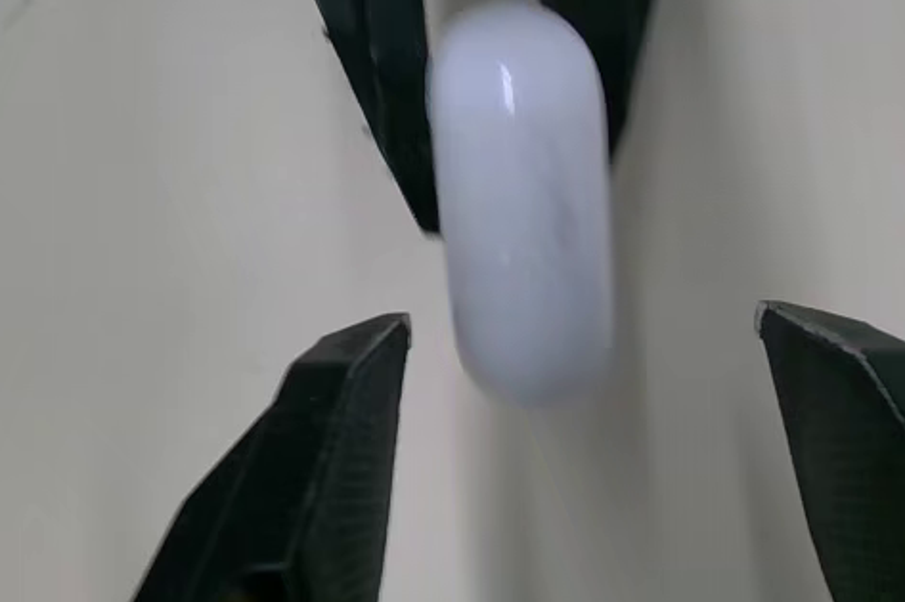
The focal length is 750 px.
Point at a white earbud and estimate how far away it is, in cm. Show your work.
Position in the image: (513, 94)
Edges: (509, 3), (537, 404)
Size in the image = √((537 - 509)² + (404 - 3)²) = 402 px
Actual size ≈ 4.7 cm
Distance = focal length × actual size / size in the image = 750 × 4.7 / 402 = 8.8 cm
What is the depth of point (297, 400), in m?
0.075
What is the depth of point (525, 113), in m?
0.081
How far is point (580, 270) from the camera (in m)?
0.085
